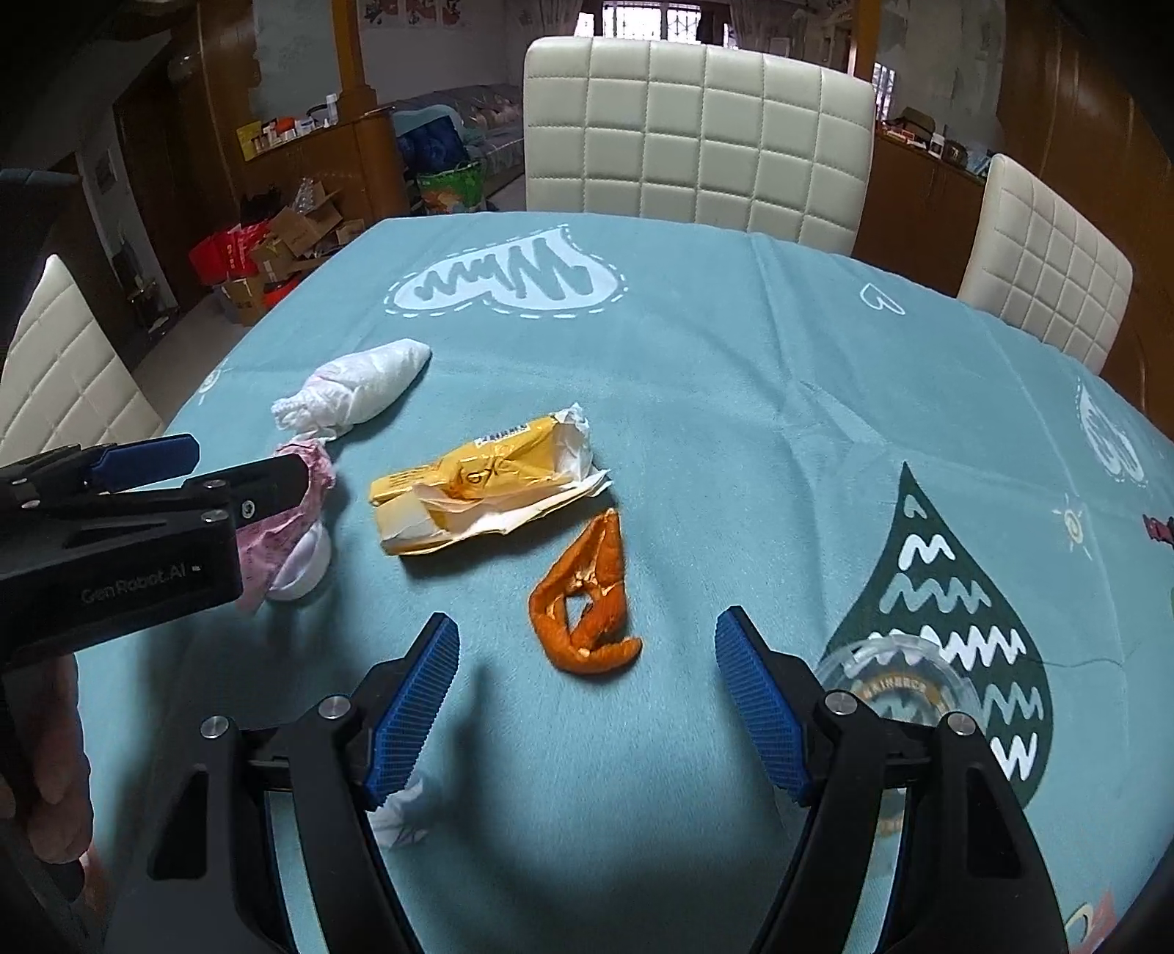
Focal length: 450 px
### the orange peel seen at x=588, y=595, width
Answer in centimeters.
3.1 centimeters

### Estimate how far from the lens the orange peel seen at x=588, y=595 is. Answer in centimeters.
15.0 centimeters

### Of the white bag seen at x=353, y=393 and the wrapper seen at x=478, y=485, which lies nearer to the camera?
The wrapper

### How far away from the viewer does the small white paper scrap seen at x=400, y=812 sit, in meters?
0.107 meters

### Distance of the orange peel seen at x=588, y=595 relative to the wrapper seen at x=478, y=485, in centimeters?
5.4 centimeters

